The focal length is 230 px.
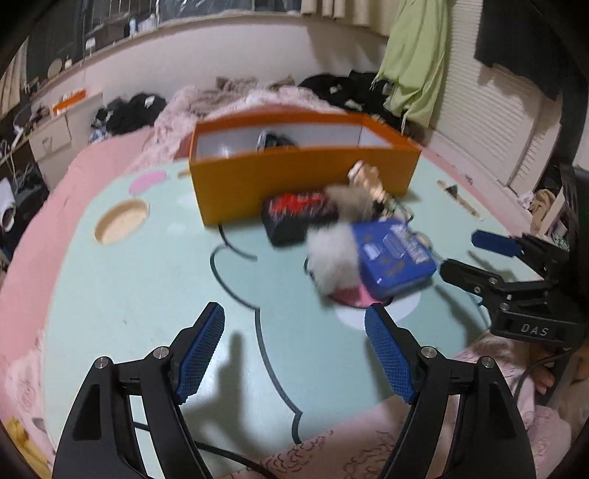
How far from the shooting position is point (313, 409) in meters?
0.10

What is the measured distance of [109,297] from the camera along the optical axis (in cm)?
12.9

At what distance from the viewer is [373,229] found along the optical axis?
0.17m

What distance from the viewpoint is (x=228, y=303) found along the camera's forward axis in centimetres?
14.0

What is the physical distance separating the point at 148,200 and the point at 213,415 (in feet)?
0.72

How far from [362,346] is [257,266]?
0.299ft

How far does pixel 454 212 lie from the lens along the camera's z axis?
23.5cm

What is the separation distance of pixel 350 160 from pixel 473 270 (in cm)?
14.1

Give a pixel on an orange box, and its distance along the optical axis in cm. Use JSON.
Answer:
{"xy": [302, 173], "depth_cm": 18.7}

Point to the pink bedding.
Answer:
(44, 228)

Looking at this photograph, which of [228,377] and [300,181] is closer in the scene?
[228,377]

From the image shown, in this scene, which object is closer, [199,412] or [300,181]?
[199,412]

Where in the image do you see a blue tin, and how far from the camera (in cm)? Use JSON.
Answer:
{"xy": [394, 254], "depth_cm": 15.0}

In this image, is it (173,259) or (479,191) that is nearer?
(173,259)

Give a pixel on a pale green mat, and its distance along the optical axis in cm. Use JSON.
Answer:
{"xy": [147, 287], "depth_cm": 14.0}

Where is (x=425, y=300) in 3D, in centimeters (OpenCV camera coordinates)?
(10.1, 4.1, 14.9)

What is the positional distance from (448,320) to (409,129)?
1.17 meters

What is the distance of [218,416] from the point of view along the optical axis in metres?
0.09

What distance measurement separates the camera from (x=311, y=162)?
18.1 centimetres

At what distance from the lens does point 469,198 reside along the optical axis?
26.4 cm

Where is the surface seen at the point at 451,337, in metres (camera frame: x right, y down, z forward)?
(0.117, 0.066, 0.127)

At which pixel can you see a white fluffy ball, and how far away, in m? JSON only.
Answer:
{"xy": [331, 254], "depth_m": 0.129}
